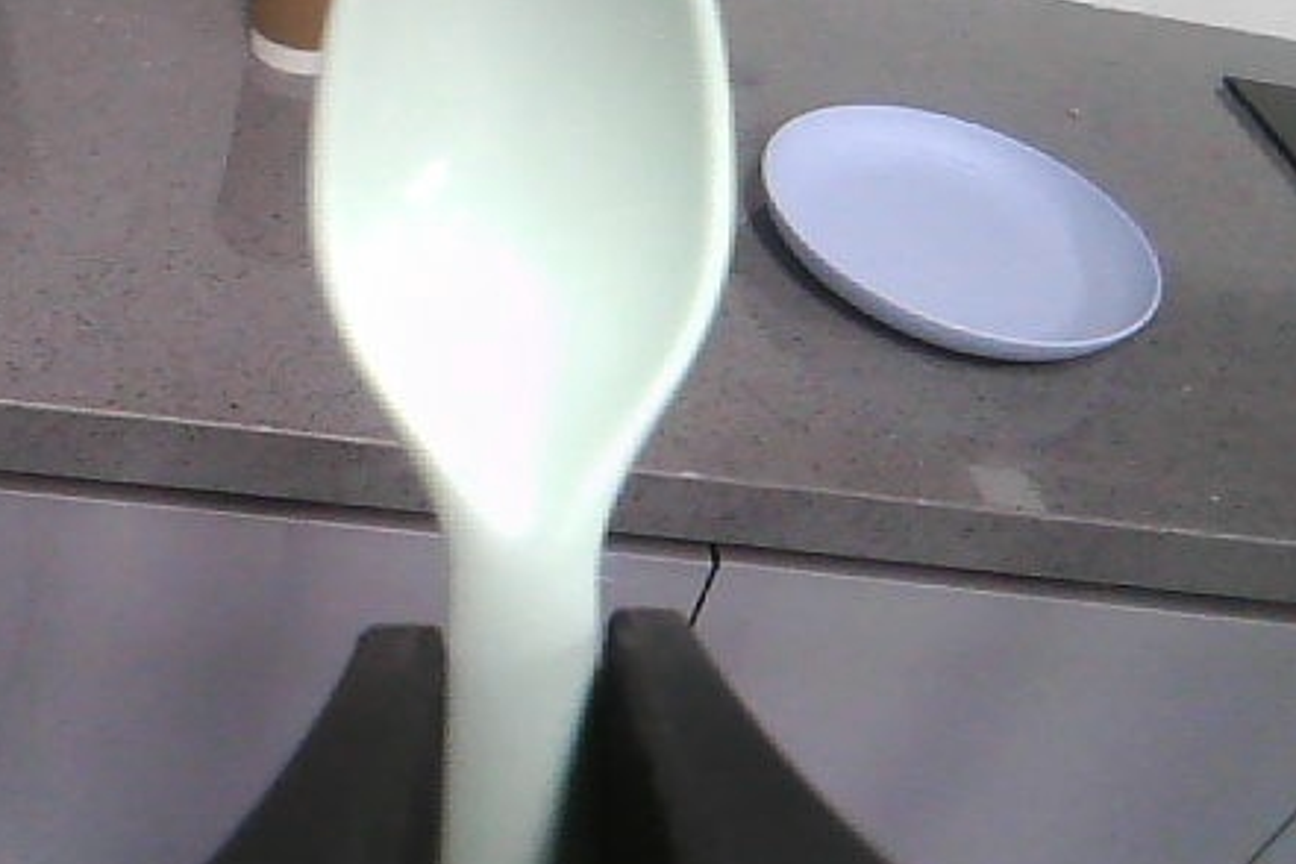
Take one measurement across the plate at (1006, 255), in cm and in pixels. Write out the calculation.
True size: about 22.1 cm
Endpoints: (765, 152), (1148, 316)
Apparent size = sqrt((1148 - 765)^2 + (316 - 152)^2) = 417 px
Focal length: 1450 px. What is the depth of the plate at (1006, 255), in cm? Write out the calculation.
Distance = focal length * true size / apparent size = 1450 * 22.1 / 417 = 76.8 cm
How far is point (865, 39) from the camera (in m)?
1.04
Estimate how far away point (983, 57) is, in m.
1.05
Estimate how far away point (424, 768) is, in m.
0.10
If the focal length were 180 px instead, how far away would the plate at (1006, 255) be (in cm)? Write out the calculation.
Distance = focal length * true size / apparent size = 180 * 22.1 / 417 = 9.5 cm
